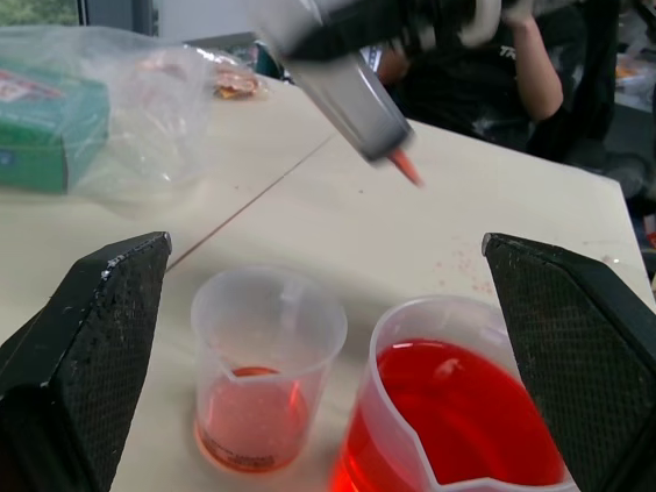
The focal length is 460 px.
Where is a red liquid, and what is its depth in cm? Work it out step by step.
Pixel: (254, 433)
Edges: (197, 422), (306, 430)
Size in pixels = √((306 − 197)² + (430 − 422)²) = 109 px
Real size ≈ 5.7 cm
Depth = focal length × real size ÷ size in pixels = 460 × 5.7 ÷ 109 = 24.1 cm
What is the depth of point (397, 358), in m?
0.220
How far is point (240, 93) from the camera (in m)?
0.694
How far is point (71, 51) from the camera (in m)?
0.485
